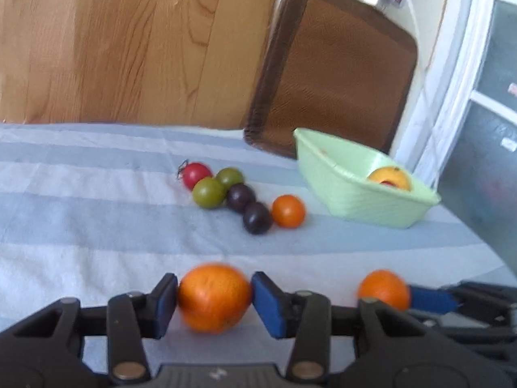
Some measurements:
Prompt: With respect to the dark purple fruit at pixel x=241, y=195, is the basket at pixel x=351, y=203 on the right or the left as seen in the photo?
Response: right

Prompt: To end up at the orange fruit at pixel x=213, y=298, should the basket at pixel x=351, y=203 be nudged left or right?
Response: left

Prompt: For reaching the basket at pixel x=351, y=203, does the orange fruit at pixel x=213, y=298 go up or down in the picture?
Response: up

